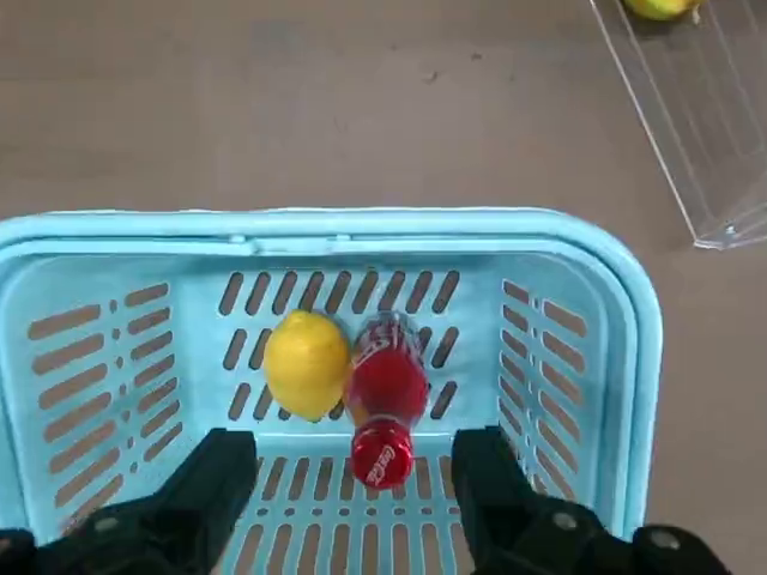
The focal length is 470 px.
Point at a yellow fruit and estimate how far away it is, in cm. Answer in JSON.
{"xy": [308, 363], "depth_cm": 33.1}
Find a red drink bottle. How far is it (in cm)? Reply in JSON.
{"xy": [386, 388], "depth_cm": 24.9}
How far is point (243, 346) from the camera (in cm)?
38.6
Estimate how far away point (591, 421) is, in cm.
22.9
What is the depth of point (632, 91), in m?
0.346
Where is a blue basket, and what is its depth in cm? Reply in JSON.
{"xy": [623, 301], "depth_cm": 19.7}
